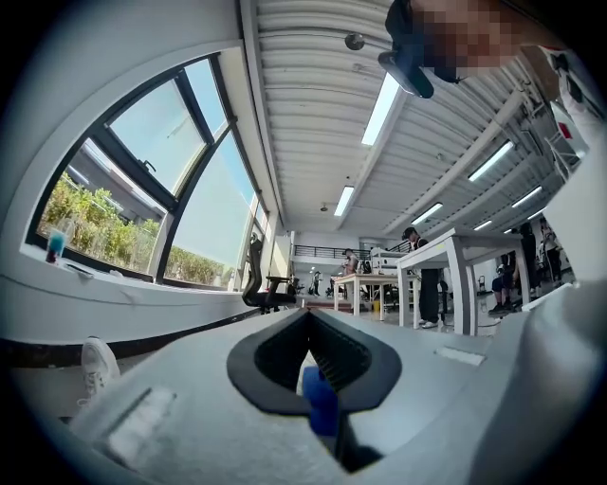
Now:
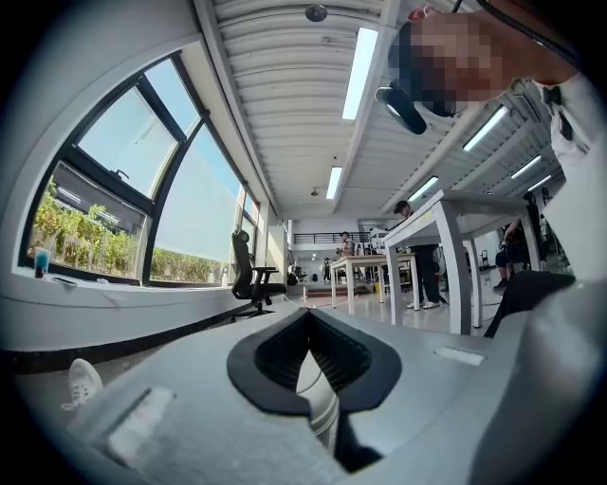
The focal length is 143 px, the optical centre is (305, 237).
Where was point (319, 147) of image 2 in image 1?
[334, 166]
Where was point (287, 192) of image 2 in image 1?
[297, 205]
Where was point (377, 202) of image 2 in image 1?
[382, 222]
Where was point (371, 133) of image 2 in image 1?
[385, 158]
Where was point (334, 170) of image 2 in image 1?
[346, 189]
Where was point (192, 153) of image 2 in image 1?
[216, 156]
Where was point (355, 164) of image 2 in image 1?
[366, 185]
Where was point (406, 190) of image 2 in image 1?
[410, 214]
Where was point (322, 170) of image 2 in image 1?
[335, 188]
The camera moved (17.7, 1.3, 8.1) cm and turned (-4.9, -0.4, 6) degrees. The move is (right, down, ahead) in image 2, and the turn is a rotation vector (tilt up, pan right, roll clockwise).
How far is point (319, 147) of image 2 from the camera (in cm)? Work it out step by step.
In image 1: (334, 166)
Lens distortion: too large to triangulate
Depth ≈ 246.8 cm
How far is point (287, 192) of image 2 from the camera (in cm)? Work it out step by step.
In image 1: (297, 205)
Lens distortion: small
With the camera's turn undone = (297, 205) rotated by (4.9, 0.4, -6) degrees = (294, 193)
Disparity in x = 294 - 287 = 7 px, too small to triangulate
Depth ≈ 396.7 cm
